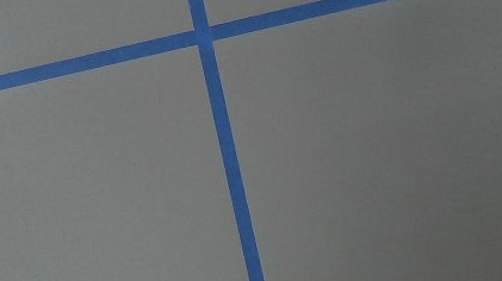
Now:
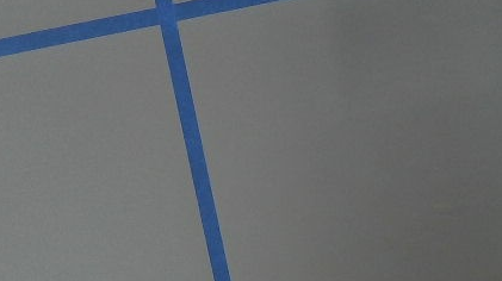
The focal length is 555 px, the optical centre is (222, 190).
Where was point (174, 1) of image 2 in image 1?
[210, 24]
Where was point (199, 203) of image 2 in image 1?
[234, 202]
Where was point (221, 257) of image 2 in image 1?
[253, 252]
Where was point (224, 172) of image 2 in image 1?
[256, 174]
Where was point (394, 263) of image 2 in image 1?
[415, 258]
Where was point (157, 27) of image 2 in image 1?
[195, 47]
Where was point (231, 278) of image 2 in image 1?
[263, 270]
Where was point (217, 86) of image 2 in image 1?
[249, 97]
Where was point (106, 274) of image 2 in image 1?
[151, 266]
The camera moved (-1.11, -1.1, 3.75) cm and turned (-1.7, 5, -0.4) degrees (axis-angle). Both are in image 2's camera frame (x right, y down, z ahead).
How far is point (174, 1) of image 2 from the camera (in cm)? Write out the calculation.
Match in image 1: (210, 24)
Lens distortion: small
Corrected for the turn = (210, 24) rotated by (1.7, -5, 0.4) degrees = (162, 5)
Disparity in x = 162 − 174 = -12 px
Pixels from centre = 162 − 222 = -60 px
Depth = (focal length × move right − pixels from centre × move ahead) / disparity = (555 × (-1.11) − (-60) × 3.75) / (-12) = (-616.05 − (-225)) / (-12) = -391.05 / (-12) = 32.6 cm
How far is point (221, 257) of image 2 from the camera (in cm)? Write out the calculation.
Match in image 1: (253, 252)
Lens distortion: small
Corrected for the turn = (253, 252) rotated by (1.7, -5, 0.4) degrees = (204, 235)
Disparity in y = 235 − 257 = -22 px
Pixels from centre = 235 − 190 = 45 px
Depth = (focal length × move down − pixels from centre × move ahead) / disparity = (555 × (-1.1) − 45 × 3.75) / (-22) = (-610.5 − 168.75) / (-22) = -779.25 / (-22) = 35.4 cm
